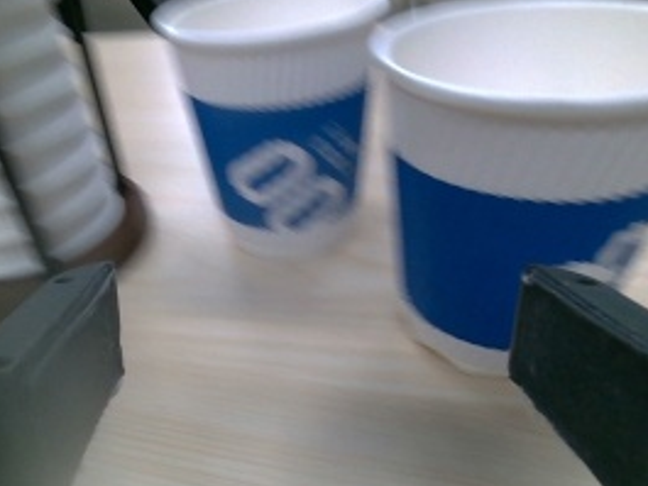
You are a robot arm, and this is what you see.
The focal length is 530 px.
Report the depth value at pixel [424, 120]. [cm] 12
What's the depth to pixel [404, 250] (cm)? 16
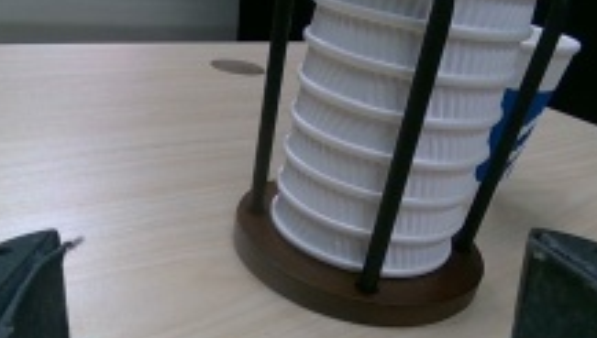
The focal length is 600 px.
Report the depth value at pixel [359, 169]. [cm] 22
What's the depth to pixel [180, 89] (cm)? 45
